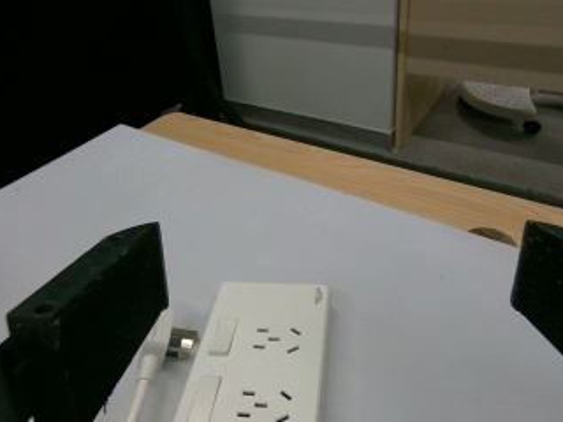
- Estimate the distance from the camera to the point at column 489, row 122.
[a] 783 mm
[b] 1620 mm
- b
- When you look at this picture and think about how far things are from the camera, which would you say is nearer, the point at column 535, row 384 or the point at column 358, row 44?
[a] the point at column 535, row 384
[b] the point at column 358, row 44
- a
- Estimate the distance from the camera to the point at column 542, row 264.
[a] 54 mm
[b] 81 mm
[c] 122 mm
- b
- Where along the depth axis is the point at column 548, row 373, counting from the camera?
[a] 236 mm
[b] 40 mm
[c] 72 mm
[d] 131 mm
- a
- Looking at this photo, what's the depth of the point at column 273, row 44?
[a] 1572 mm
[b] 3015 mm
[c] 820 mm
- a
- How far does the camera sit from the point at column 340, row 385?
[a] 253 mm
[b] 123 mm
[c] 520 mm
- a
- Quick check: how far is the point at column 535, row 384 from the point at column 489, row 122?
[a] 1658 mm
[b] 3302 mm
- a
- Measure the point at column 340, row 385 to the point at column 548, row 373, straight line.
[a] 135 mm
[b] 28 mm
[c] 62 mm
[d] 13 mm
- a
